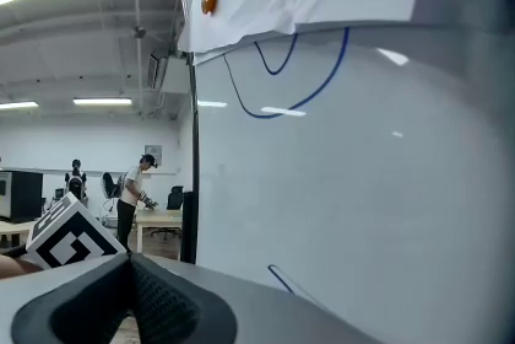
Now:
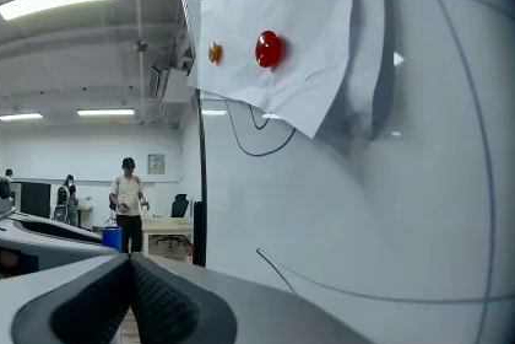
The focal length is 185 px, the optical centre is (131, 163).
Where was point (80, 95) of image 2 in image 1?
[76, 83]
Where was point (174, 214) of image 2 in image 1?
[170, 206]
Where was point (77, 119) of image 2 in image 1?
[74, 109]
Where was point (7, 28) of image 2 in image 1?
[2, 14]
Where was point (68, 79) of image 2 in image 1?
[64, 67]
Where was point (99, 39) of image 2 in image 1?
[97, 26]
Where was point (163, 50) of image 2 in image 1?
[162, 38]
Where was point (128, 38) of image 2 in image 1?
[125, 25]
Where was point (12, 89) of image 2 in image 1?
[8, 77]
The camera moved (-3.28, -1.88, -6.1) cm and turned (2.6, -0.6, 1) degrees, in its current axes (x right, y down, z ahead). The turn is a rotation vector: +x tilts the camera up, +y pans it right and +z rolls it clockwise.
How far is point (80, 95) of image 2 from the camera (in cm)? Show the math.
Same point in image 1: (76, 83)
Lens distortion: small
Without the rotation = (76, 83) rotated by (-2.6, 0.6, -1) degrees = (78, 94)
Shift in x = 78 - 80 = -2 px, too small to triangulate
Estimated depth: about 404.2 cm
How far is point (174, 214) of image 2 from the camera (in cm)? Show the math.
Same point in image 1: (170, 206)
Lens distortion: small
Without the rotation = (170, 206) rotated by (-2.6, 0.6, -1) degrees = (173, 214)
Shift in x = 173 - 174 = -1 px, too small to triangulate
Estimated depth: about 373.0 cm
